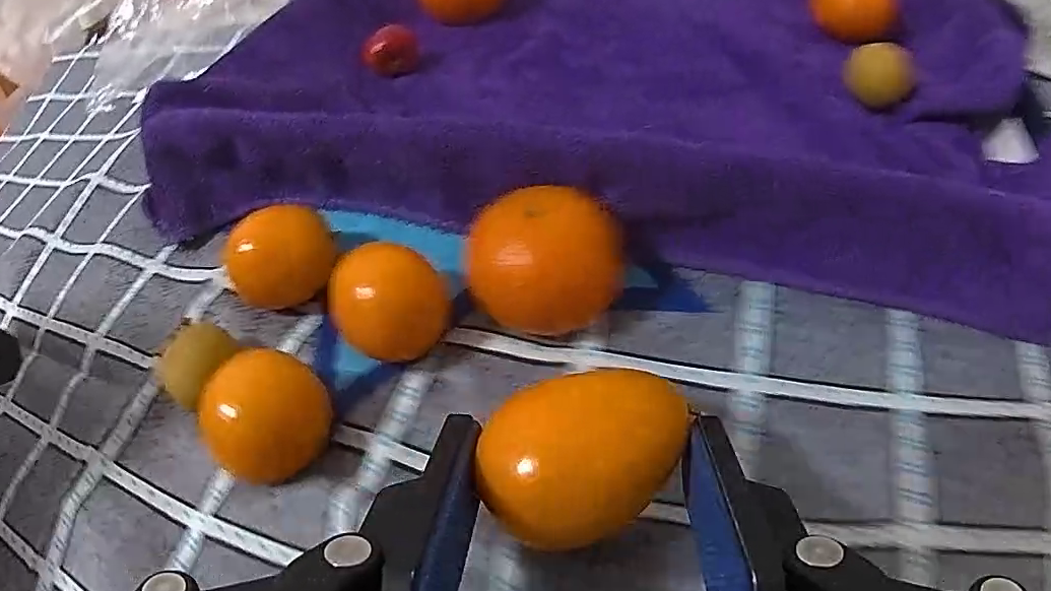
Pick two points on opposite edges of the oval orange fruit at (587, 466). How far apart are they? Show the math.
Physical size: about 3.1 cm
Edges: (566, 374), (605, 539)
Size in pixels = sqrt((605 - 566)^2 + (539 - 374)^2) = 170 px
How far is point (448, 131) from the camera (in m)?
0.17
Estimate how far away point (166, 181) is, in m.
0.19
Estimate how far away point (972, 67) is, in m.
0.21
